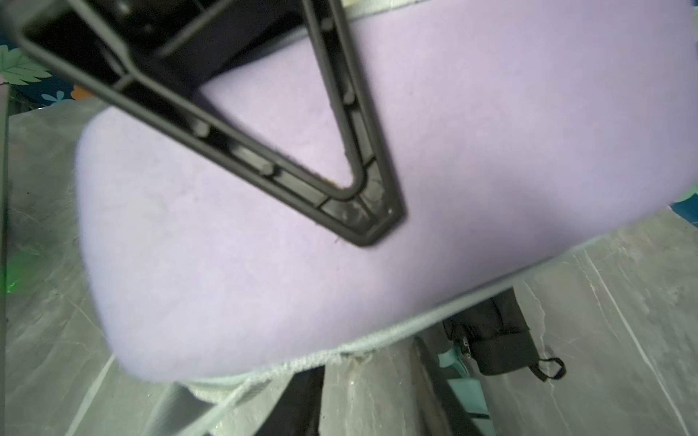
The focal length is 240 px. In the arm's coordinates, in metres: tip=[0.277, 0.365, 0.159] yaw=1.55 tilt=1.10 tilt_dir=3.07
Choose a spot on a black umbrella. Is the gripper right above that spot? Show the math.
Black umbrella: pixel (498, 340)
Going straight down, the gripper lands at: (345, 380)
Gap right in the picture ~ 0.120 m
Gap up in the picture ~ 0.023 m
Picture right, in the arm's axes = (cos(yaw), sin(yaw)) = (cos(1.55), sin(1.55)) = (0.021, 1.000)
Picture up, in the arm's axes = (-sin(yaw), cos(yaw)) = (-1.000, 0.021)
Move = gap right * picture right + gap up * picture up = 0.120 * (0.021, 1.000) + 0.023 * (-1.000, 0.021) = (-0.020, 0.120) m
New position = tip + move = (0.277, 0.365) + (-0.020, 0.120) = (0.257, 0.485) m
Length of the move = sqrt((-0.020)**2 + 0.120**2) = 0.122 m
Lined up (within 0.02 m)? 0.122 >= 0.02, so no
